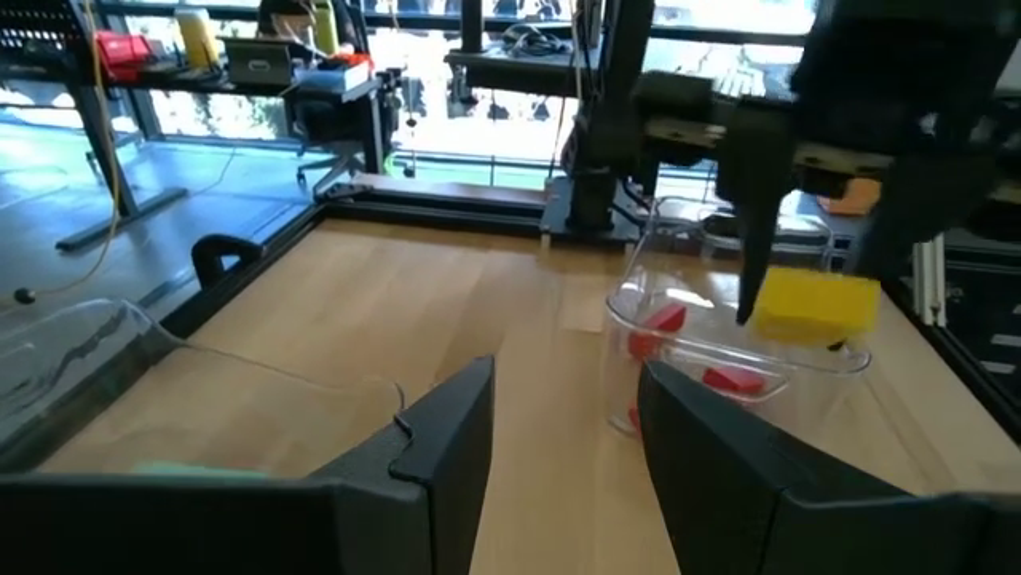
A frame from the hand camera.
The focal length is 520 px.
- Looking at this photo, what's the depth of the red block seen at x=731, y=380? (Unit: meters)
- 0.432 meters.
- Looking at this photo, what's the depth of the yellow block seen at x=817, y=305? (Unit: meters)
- 0.199 meters.
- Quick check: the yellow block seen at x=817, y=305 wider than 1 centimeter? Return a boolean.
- True
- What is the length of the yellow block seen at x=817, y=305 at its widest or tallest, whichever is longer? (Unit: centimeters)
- 4.4 centimeters.
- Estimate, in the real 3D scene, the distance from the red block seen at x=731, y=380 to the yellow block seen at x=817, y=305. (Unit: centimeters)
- 25.1 centimeters.
